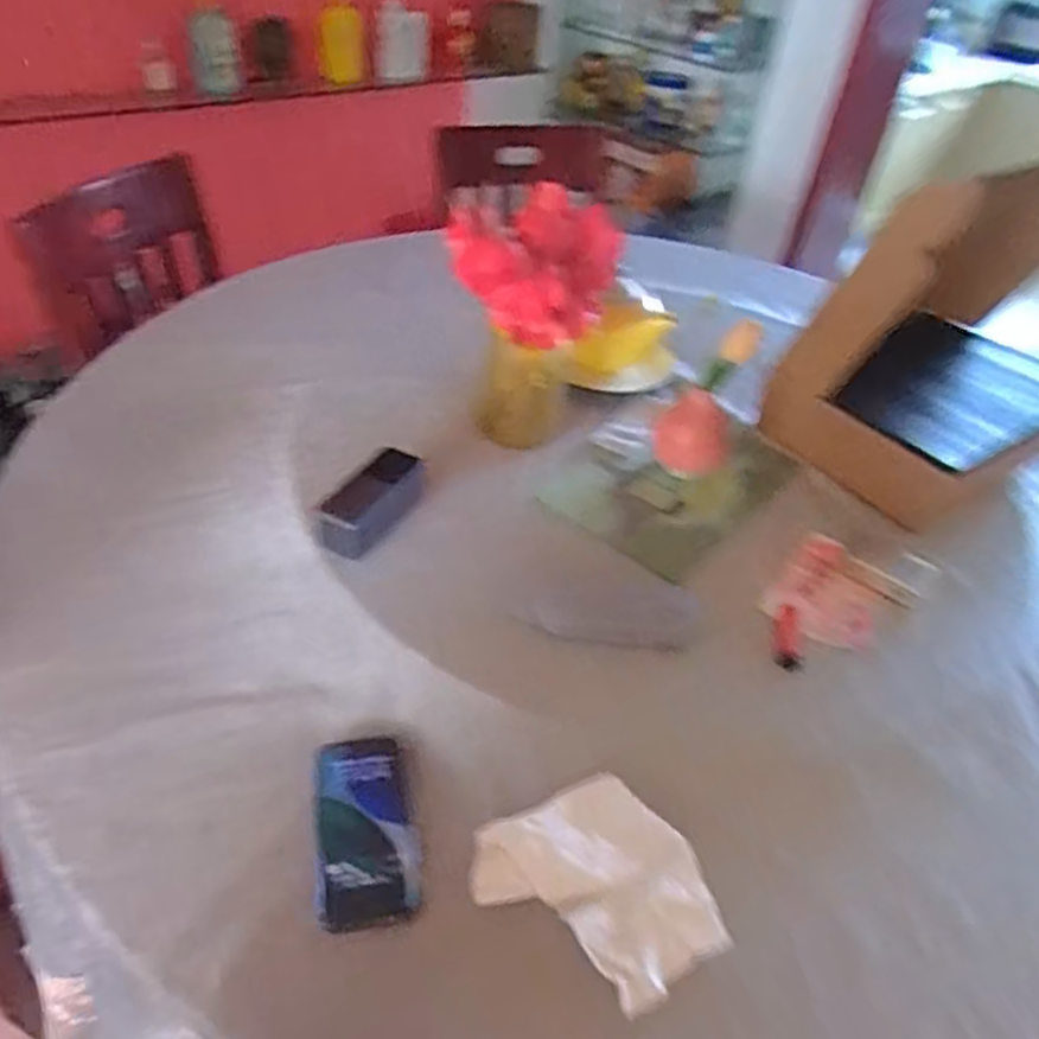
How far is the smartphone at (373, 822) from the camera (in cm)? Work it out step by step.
Edge pixels: (364, 736), (372, 927)
Physical span parallel to the image plane ≈ 14.7 cm
Span in the image = √((372 - 364)² + (927 - 736)²) = 191 px
Focal length ≈ 810 px
Depth = focal length × physical span / span in the image = 810 × 14.7 / 191 = 62.3 cm
